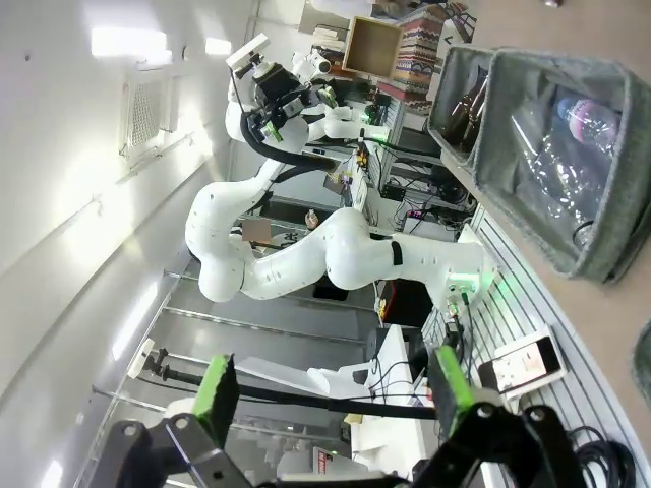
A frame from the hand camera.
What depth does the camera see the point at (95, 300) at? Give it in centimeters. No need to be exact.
252 cm
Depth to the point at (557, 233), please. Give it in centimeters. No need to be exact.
39 cm
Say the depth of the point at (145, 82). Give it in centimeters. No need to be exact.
241 cm
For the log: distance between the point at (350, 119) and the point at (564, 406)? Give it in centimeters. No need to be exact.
204 cm
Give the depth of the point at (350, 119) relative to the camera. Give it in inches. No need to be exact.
86 in
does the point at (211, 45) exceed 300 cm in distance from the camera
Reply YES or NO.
YES
